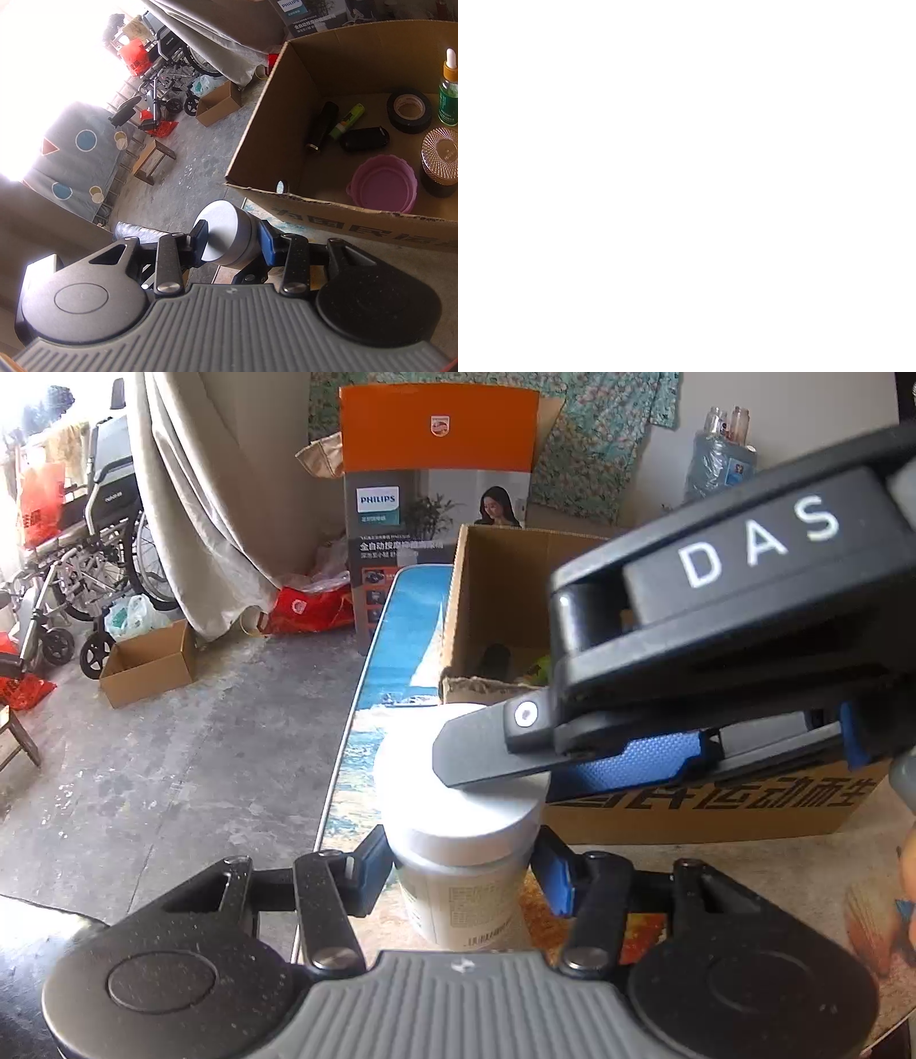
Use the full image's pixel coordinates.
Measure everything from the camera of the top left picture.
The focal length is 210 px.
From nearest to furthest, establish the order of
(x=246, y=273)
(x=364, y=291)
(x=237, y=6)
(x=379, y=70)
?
1. (x=364, y=291)
2. (x=246, y=273)
3. (x=379, y=70)
4. (x=237, y=6)

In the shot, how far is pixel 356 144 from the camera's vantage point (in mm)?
227

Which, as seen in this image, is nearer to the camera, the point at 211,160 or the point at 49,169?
the point at 211,160

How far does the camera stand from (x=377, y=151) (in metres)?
0.215

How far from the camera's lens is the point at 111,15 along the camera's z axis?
139.7 cm

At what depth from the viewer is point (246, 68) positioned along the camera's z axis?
127.5cm

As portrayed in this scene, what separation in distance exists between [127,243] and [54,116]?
2.206 m

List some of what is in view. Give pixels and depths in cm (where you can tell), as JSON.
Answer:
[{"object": "cardboard box", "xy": [338, 211]}, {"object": "pink bowl", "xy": [382, 183], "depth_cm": 18.8}]

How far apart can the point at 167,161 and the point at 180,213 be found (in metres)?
0.575

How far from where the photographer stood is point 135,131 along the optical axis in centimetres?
208.4

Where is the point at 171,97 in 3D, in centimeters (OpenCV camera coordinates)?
(-53.7, -68.0, 175.6)

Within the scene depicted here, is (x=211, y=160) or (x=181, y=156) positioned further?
(x=181, y=156)

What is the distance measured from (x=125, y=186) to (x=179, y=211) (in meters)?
1.137

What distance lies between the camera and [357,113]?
0.238m

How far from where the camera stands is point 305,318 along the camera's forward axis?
0.145ft

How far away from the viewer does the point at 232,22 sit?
995 millimetres

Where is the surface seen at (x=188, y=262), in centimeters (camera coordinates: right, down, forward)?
(-2.1, 4.2, 9.5)

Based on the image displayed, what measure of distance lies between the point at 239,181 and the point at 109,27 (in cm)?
232.7
